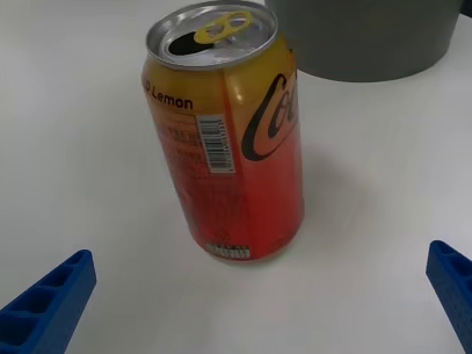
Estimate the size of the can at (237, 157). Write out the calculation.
True size ≈ 12.9 cm
Opposite edges: (202, 3), (261, 258)
Size in pixels = √((261 - 202)² + (258 - 3)²) = 262 px
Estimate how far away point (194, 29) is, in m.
0.19
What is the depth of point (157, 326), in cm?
21.9
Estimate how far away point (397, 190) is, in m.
0.27
